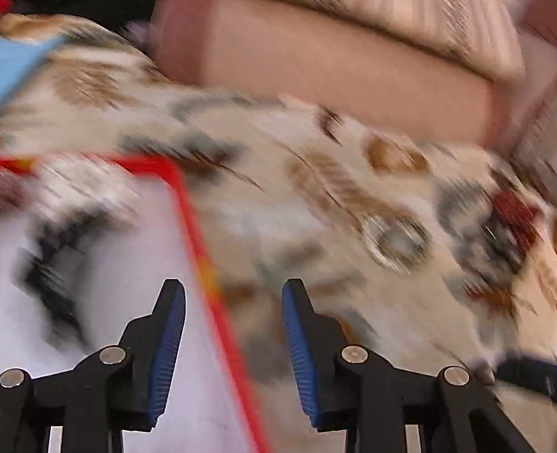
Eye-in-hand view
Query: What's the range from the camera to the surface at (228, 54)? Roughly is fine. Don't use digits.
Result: Fifty-four centimetres.
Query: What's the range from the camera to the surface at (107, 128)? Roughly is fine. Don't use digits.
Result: Thirty-six centimetres.
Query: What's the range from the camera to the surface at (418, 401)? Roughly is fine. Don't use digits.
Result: Seven centimetres.
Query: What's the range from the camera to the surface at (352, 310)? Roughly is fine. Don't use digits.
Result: Twenty-seven centimetres.
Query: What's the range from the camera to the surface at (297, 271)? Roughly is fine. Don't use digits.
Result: Twenty-nine centimetres.
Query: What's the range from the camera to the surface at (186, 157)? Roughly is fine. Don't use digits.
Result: Thirty-six centimetres.
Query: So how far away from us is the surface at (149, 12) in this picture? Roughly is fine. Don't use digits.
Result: Fifty-five centimetres.
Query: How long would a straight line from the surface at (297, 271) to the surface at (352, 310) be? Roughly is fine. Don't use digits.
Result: Six centimetres.
